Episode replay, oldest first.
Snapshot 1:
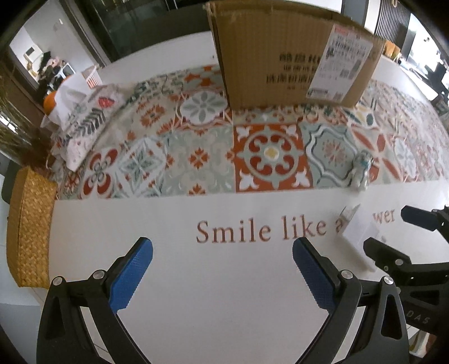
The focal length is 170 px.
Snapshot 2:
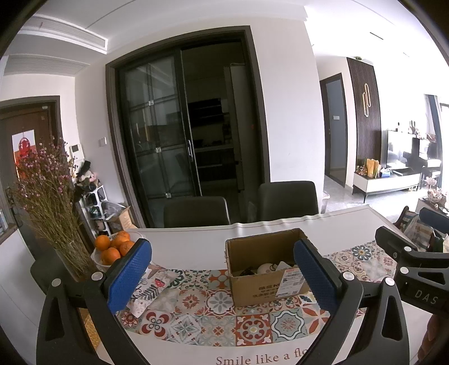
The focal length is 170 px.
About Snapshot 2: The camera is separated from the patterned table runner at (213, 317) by 39.1 centimeters.
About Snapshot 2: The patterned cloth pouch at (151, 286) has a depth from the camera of 45.4 centimeters.
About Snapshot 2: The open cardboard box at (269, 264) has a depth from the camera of 51.5 centimeters.
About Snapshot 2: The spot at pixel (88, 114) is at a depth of 141.4 centimeters.
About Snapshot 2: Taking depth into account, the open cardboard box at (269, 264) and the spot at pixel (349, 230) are 44.2 centimeters apart.
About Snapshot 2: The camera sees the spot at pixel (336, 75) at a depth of 207.7 centimeters.
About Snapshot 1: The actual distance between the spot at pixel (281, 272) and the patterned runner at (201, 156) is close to 16.9 centimeters.
